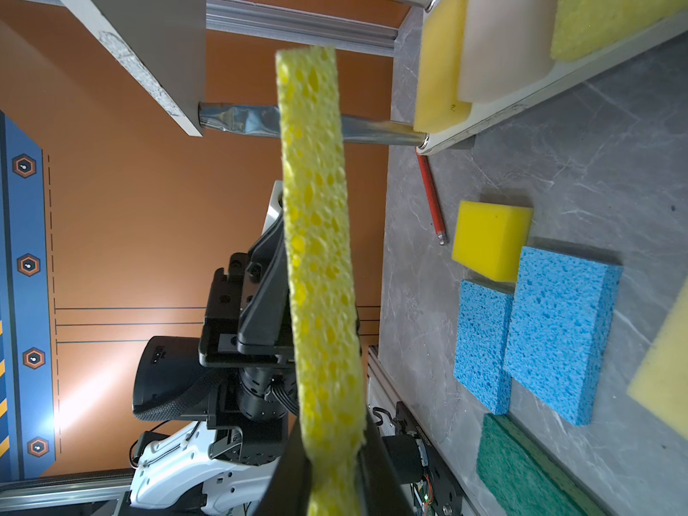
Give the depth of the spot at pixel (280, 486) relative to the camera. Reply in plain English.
Seen from the camera, the spot at pixel (280, 486) lies at a depth of 6.3 centimeters.
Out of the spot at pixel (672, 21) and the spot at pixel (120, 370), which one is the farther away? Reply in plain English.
Of the spot at pixel (672, 21) and the spot at pixel (120, 370), the camera is farther from the spot at pixel (120, 370).
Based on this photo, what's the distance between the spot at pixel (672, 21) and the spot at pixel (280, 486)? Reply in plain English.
The segment joining the spot at pixel (672, 21) and the spot at pixel (280, 486) has a length of 23.9 centimeters.
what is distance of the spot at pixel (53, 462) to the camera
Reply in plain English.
Measured from the camera, the spot at pixel (53, 462) is 66.1 centimeters away.
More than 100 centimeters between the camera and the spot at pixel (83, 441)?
no
